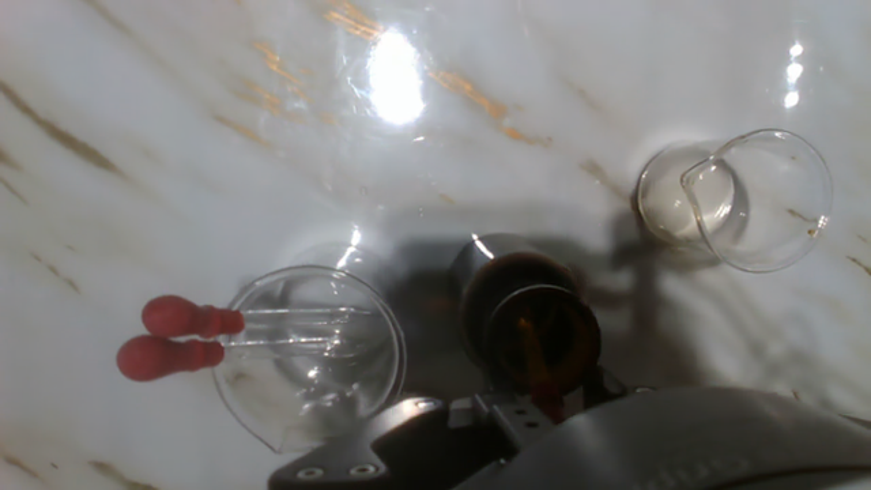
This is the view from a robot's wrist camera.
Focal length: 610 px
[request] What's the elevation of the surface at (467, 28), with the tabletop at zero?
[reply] Approx. 0 mm.
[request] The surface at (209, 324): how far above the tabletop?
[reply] Approx. 110 mm.
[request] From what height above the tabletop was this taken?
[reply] Approx. 314 mm.
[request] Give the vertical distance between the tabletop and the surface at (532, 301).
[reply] Approx. 111 mm.
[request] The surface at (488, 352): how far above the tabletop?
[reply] Approx. 112 mm.
